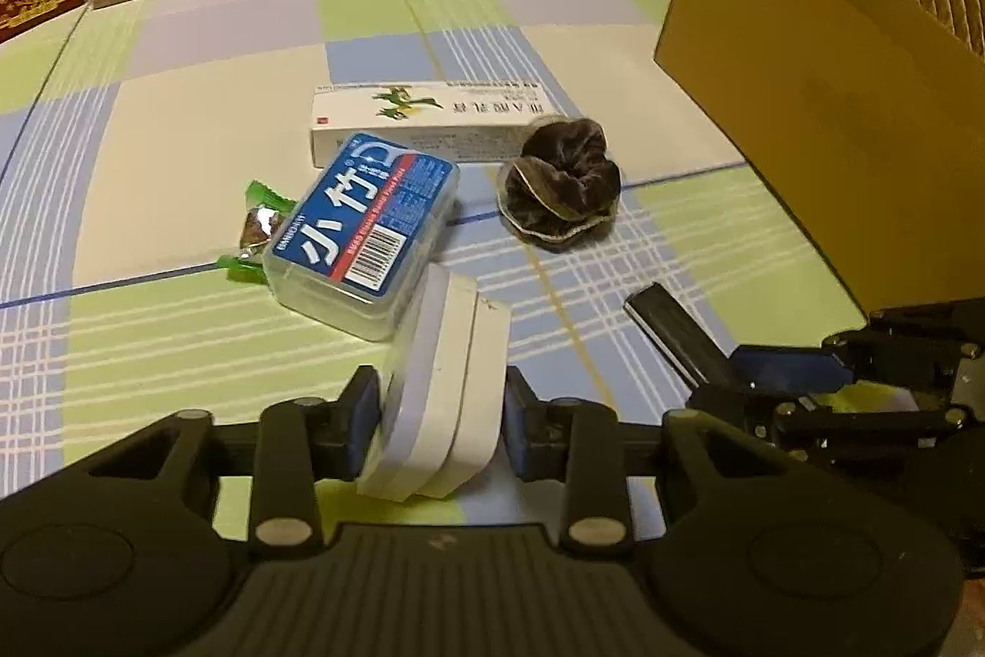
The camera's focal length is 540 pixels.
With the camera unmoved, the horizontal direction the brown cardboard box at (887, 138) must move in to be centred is left.
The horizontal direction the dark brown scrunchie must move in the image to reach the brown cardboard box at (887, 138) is right.
